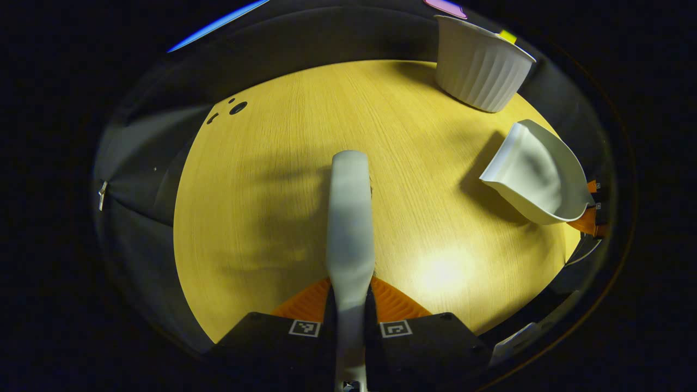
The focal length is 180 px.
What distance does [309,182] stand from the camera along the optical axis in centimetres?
19.8

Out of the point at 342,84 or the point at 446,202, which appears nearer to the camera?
the point at 446,202

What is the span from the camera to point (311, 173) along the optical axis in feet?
0.659

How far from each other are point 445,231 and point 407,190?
0.069 m

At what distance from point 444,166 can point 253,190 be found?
0.247 metres

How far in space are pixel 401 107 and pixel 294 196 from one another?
0.221 m

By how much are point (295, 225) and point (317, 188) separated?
0.053 meters

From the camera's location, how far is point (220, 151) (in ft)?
0.746

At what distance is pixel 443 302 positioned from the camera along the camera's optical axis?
5.64 inches

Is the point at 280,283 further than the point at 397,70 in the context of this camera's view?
No

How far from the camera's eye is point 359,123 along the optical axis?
0.225 m

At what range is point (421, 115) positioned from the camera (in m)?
0.225

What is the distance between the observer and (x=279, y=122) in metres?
0.236

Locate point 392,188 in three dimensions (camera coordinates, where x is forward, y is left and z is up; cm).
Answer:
(19.0, -4.8, 1.3)

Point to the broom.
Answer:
(349, 212)

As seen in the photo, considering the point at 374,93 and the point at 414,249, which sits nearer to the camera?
the point at 414,249

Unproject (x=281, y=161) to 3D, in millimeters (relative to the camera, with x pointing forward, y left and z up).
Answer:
(209, 88, 55)

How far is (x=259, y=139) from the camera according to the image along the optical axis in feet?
0.738
